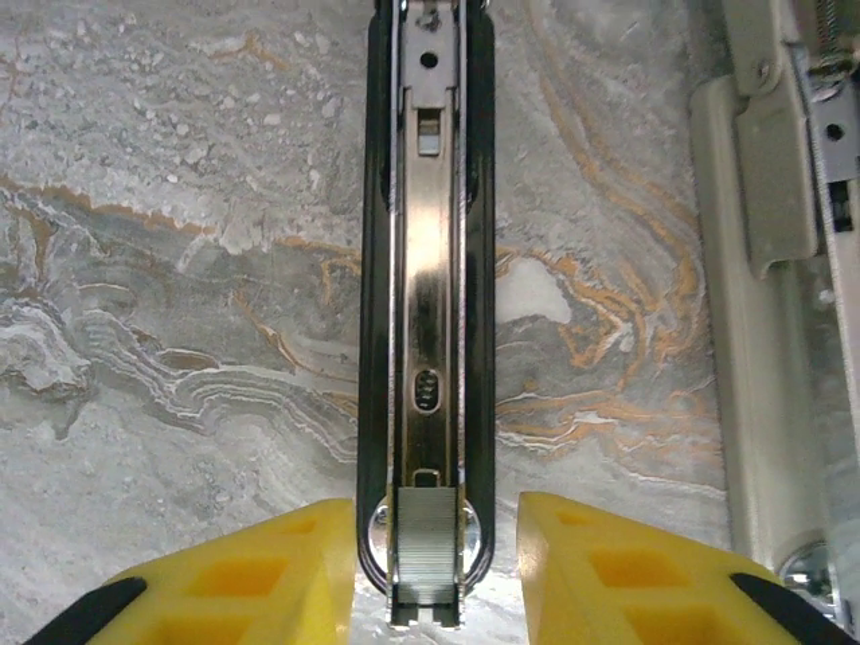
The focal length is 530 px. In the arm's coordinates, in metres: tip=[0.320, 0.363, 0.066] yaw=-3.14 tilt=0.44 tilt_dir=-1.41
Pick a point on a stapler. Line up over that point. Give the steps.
Stapler: pixel (429, 270)
Where the gripper would land: (442, 493)
Error right in the image ≈ -0.003 m
Error up in the image ≈ 0.047 m
Image right, in the arm's axes = (cos(yaw), sin(yaw)) = (cos(-3.14), sin(-3.14)) = (-1.000, -0.002)
Image up, in the arm's axes = (-sin(yaw), cos(yaw)) = (0.002, -1.000)
Move = error right · image right + error up · image up = -0.003 · (-1.000, -0.002) + 0.047 · (0.002, -1.000) = (0.003, -0.047) m
Target = tip + move = (0.320, 0.363) + (0.003, -0.047) = (0.323, 0.316) m
Length of the move = √(0.003² + (-0.047)²) = 0.047 m
Lined up already (within 0.02 m)? 0.047 ≥ 0.02, so no
